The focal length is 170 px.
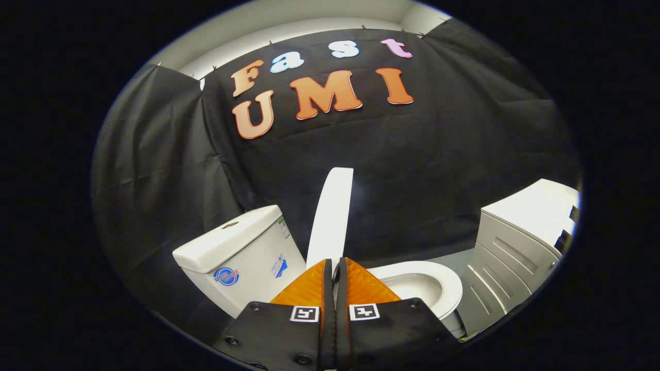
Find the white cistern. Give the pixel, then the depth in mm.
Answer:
(242, 257), 297 mm

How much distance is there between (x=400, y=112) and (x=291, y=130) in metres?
0.655

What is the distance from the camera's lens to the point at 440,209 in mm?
998

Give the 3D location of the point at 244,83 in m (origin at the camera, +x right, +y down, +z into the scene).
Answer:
(-0.633, -0.866, 0.796)

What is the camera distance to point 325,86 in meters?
0.809

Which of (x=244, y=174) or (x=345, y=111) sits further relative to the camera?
(x=244, y=174)

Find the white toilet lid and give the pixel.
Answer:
(331,216)

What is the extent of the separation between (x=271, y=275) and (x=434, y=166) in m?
1.050

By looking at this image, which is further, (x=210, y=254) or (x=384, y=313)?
(x=210, y=254)

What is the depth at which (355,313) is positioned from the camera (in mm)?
65

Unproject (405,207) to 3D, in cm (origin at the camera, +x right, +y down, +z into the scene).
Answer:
(44.7, 11.3, 102.0)

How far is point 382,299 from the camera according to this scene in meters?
0.081

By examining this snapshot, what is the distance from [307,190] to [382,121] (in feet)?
2.139

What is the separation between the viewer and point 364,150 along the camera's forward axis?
3.041ft

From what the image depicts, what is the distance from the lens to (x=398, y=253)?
3.738 feet

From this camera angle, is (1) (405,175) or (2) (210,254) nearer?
(2) (210,254)

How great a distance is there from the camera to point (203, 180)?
0.834m

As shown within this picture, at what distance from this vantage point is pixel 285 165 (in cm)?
98.3

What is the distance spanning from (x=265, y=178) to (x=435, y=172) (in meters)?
1.082

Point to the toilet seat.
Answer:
[448, 288]
